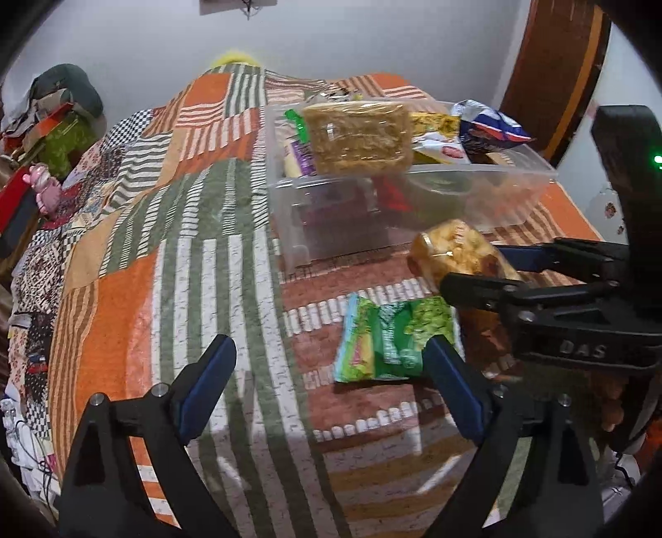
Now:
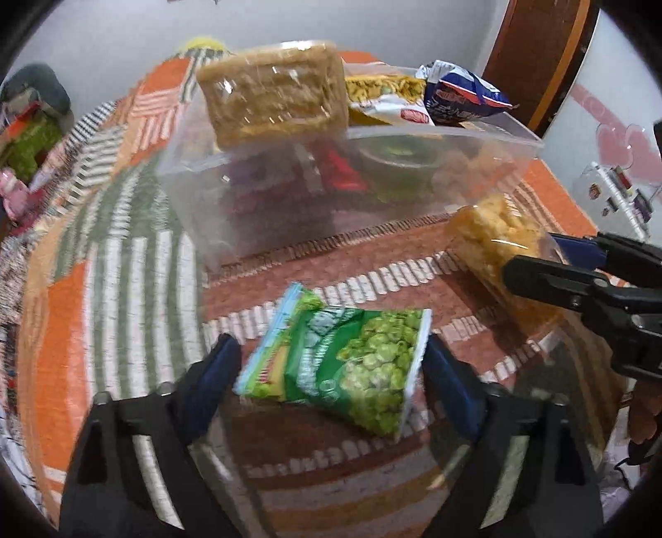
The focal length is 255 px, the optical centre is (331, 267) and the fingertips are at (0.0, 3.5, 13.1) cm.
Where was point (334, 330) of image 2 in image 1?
[394, 318]
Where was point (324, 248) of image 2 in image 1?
[382, 256]
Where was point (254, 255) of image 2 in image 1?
[324, 259]
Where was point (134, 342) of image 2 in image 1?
[206, 328]
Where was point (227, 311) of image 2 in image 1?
[305, 302]
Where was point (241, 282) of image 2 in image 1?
[314, 280]
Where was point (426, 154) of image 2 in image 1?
[462, 183]
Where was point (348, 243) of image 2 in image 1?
[400, 253]
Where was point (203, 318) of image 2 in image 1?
[282, 308]
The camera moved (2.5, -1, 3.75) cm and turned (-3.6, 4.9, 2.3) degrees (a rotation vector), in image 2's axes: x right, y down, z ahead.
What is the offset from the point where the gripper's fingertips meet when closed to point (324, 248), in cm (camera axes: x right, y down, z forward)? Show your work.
Match in image 1: (382, 256)
Lens distortion: small
With the camera's turn undone = (382, 256) rotated by (3.6, -4.9, -2.3) degrees = (359, 239)
Shift in x = 359 - 324 = 35 px
Pixels from centre = 359 - 331 = 28 px
Depth = (focal length · move right - pixels from centre · move ahead) / shift = (255 · 2.5 - 28 · 3.75) / 35 = (637.5 - 105) / 35 = 532.5 / 35 = 15.2 cm
Right of the camera = (x - centre x) · depth / focal length = (324 - 331) · 15.2 / 255 = -0.4 cm
Down from the camera = (y - centre y) · depth / focal length = (248 - 267) · 15.2 / 255 = -1.1 cm
From the fingertips = (right, down, depth) - fingertips = (-0.4, -1.1, 15.2) - (0.0, 3.5, 13.1) = (-0.4, -4.6, 2.1) cm
Would closing now pinch that exact spot? no
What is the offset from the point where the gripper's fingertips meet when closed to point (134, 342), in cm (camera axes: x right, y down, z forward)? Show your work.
Match in image 1: (206, 328)
Lens distortion: too large to triangulate
Depth ≈ 12.2 cm
Right of the camera ≈ -12.7 cm
Down from the camera ≈ 4.8 cm
From the fingertips = (right, down, depth) - fingertips = (-12.7, 4.8, 12.2) - (0.0, 3.5, 13.1) = (-12.7, 1.3, -0.9) cm
Would closing now pinch that exact spot? no
